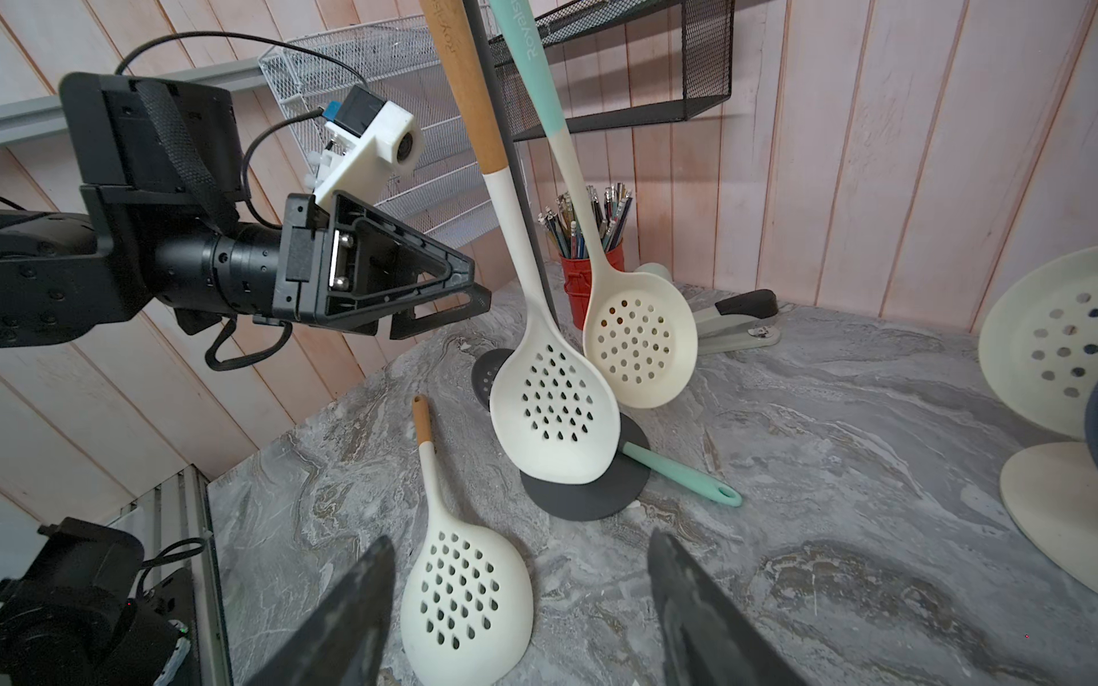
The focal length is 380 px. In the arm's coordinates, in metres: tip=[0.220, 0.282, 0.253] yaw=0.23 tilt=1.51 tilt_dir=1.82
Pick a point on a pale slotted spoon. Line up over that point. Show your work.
Pale slotted spoon: pixel (466, 603)
Going straight down, the gripper lands: below the image
Offset right in the image ≈ -0.105 m
Offset up in the image ≈ 0.103 m
Image right, in the arm's axes = (cos(yaw), sin(yaw)) = (cos(0.23), sin(0.23)) = (0.974, 0.228)
Image up, in the arm's axes = (-sin(yaw), cos(yaw)) = (-0.228, 0.974)
Move = offset right * image right + offset up * image up = -0.105 * (0.974, 0.228) + 0.103 * (-0.228, 0.974) = (-0.126, 0.076) m
Goal = tip + move = (0.220, 0.282) + (-0.126, 0.076) = (0.094, 0.358) m
Distance to move = sqrt((-0.126)^2 + 0.076^2) = 0.147 m
Lined up before the move (within 0.02 m)? 0.147 >= 0.02, so no
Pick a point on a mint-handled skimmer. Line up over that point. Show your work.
Mint-handled skimmer: pixel (638, 327)
Going straight down, the gripper lands: below the image
Offset right in the image ≈ 0.071 m
Offset up in the image ≈ 0.227 m
Image right, in the arm's axes = (cos(yaw), sin(yaw)) = (cos(0.23), sin(0.23)) = (0.974, 0.228)
Image up, in the arm's axes = (-sin(yaw), cos(yaw)) = (-0.228, 0.974)
Move = offset right * image right + offset up * image up = 0.071 * (0.974, 0.228) + 0.227 * (-0.228, 0.974) = (0.017, 0.237) m
Goal = tip + move = (0.220, 0.282) + (0.017, 0.237) = (0.237, 0.519) m
Distance to move = sqrt(0.017^2 + 0.237^2) = 0.238 m
Lined up before the move (within 0.02 m)? 0.238 >= 0.02, so no
